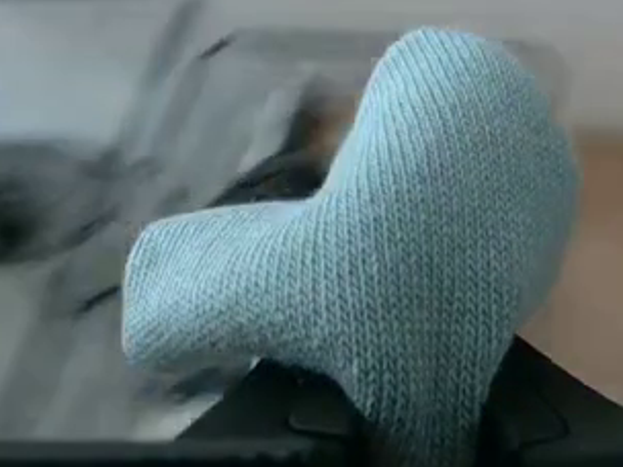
For pixel x=408, y=343 versus pixel x=1, y=238, the deeper object is pixel x=1, y=238.
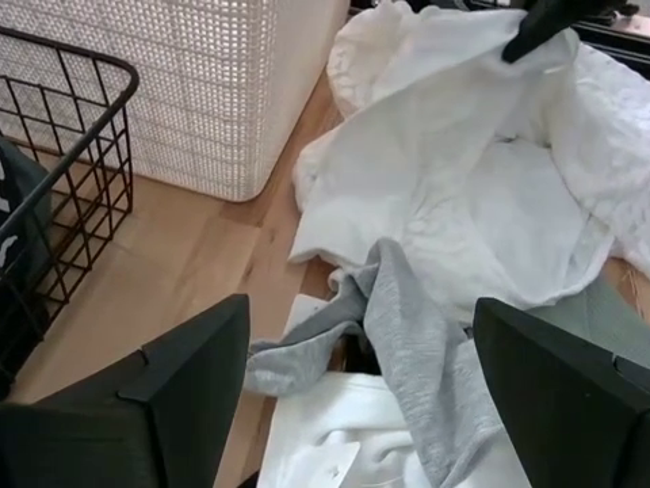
For pixel x=302, y=125 versus pixel x=511, y=236, the deeper object is pixel x=302, y=125.
